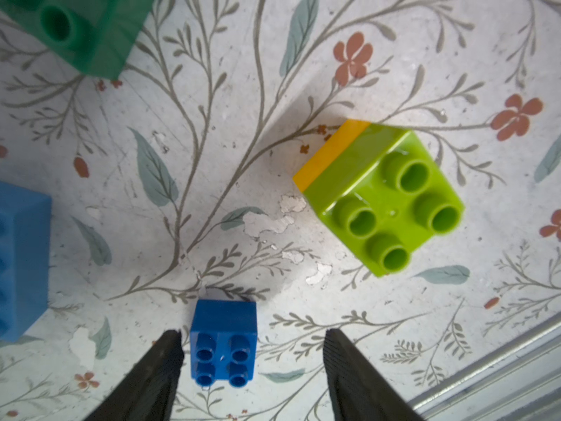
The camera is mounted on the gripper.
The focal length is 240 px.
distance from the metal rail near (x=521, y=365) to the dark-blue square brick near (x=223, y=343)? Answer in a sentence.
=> The actual distance between the metal rail near (x=521, y=365) and the dark-blue square brick near (x=223, y=343) is close to 7.0 inches.
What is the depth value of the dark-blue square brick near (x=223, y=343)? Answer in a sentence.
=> The camera is separated from the dark-blue square brick near (x=223, y=343) by 4.1 inches.
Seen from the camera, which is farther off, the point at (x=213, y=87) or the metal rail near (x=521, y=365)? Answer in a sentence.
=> Looking at the point at (x=213, y=87) and the metal rail near (x=521, y=365), the one further back is the metal rail near (x=521, y=365).
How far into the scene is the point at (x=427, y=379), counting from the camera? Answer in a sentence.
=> The camera is separated from the point at (x=427, y=379) by 6.1 inches.
